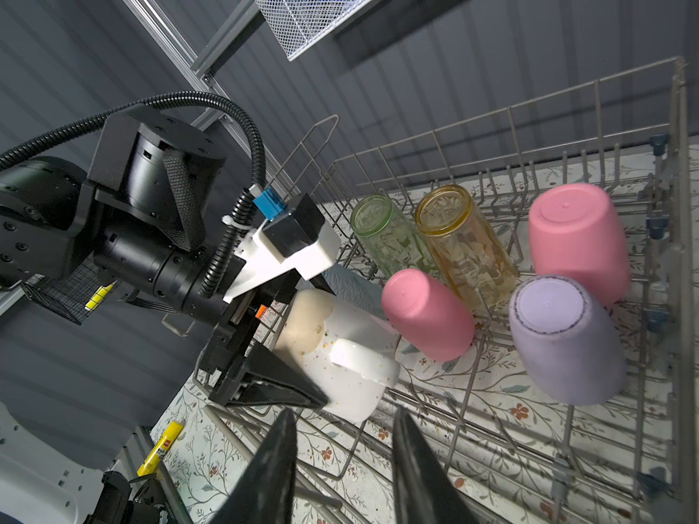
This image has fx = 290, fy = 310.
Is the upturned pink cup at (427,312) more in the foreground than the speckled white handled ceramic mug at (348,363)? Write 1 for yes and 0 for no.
0
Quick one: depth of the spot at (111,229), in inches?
Depth: 8.4 in.
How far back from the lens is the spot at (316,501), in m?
Looks like 0.215 m.
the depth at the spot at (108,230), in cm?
About 21.4 cm from the camera.
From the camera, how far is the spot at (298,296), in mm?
I'd estimate 250 mm.
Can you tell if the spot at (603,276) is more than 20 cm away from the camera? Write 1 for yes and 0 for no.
1
